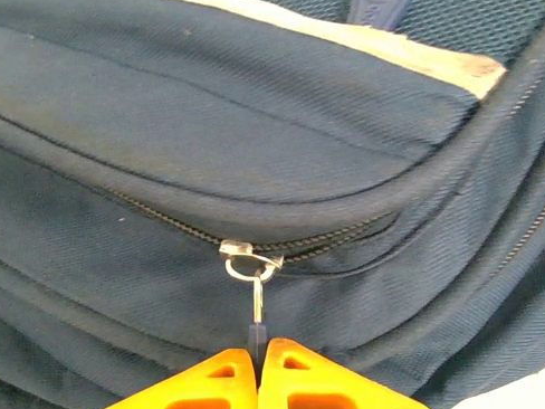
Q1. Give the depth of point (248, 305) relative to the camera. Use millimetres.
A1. Roughly 112 mm.

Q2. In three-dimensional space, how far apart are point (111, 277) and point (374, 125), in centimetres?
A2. Roughly 7.8 cm.

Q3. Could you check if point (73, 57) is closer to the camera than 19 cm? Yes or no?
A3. Yes.

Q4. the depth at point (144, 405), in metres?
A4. Roughly 0.066 m.

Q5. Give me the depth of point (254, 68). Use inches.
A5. Roughly 3.7 in.

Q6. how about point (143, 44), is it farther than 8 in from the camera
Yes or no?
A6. No.

